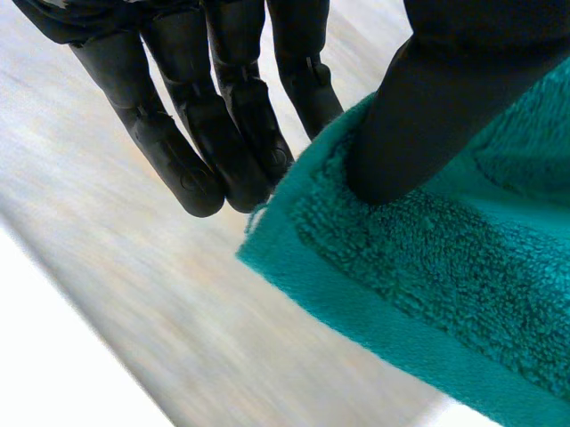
Tell me how far into the scene the point at 120,253 sits, measured from the camera. Approx. 535 mm
Distance of the point at 76,368 from the lens? Approx. 523 mm
What is the depth value of the point at 139,374? Approx. 527 mm
Give an estimate of the distance between the point at 120,253 and the point at 51,289. Approx. 117 mm
dist the point at 178,396 to the point at 265,404? Approx. 133 mm
Looking at this photo, what's the depth of the point at 4,241? Approx. 530 mm
